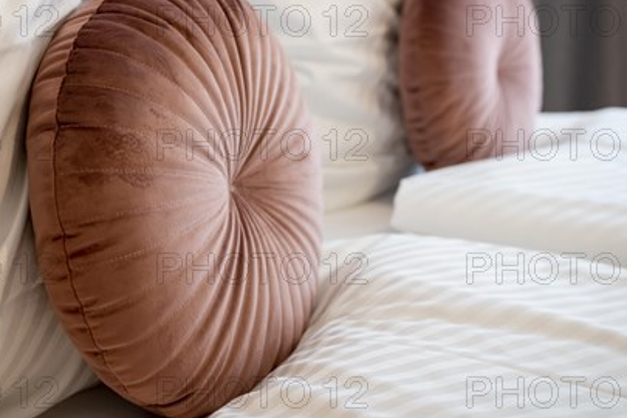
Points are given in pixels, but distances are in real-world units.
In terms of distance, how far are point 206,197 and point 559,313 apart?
1.02 feet

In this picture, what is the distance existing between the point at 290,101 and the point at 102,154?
25cm

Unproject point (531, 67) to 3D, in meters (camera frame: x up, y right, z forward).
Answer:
(0.23, 0.36, 1.48)

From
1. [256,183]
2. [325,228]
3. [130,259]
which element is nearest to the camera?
[130,259]

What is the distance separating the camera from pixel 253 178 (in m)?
0.80

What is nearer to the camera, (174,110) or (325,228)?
(174,110)

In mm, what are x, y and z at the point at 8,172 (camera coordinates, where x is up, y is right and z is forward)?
(27, -230, 685)

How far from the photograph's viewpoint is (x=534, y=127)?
148 cm

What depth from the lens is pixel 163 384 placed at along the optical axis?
693 millimetres

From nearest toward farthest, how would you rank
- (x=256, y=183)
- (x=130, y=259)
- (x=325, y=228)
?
(x=130, y=259), (x=256, y=183), (x=325, y=228)

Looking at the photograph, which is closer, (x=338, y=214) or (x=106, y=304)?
(x=106, y=304)

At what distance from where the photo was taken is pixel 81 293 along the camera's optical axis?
652 mm

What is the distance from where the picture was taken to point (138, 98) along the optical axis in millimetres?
671

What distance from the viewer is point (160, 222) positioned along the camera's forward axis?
0.66 m

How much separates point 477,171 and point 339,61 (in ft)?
0.80

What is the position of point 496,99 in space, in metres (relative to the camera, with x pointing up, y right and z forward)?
(0.17, 0.28, 1.38)

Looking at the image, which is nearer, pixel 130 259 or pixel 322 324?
pixel 130 259

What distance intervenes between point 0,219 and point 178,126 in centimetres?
15

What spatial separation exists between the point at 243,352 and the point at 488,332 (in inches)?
7.8

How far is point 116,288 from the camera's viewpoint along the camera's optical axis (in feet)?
2.13

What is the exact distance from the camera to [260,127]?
0.81 m

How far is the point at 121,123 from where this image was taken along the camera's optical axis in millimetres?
658

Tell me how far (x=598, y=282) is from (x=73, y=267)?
0.48 m
